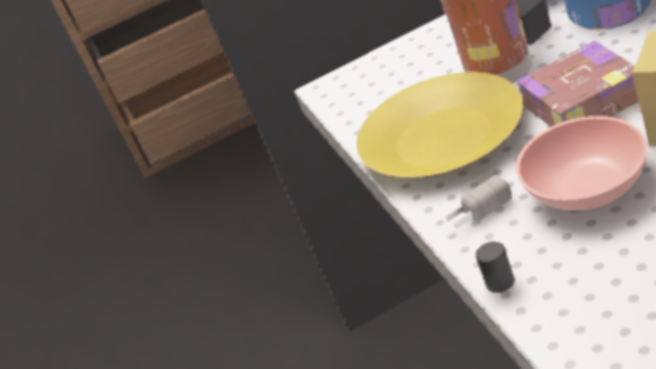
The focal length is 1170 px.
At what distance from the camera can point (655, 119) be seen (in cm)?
91.7

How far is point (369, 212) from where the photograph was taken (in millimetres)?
1729

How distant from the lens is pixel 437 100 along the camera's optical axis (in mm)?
1080

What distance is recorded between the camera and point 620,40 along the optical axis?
1.074 m

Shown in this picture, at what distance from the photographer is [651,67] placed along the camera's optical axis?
89.3cm

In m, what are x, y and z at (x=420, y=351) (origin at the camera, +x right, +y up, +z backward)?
(0.138, -0.246, -1.732)

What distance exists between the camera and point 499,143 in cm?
97.4

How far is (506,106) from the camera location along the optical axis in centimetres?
102.5

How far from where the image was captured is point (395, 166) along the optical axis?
1015mm

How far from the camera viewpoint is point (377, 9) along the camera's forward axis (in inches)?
62.21
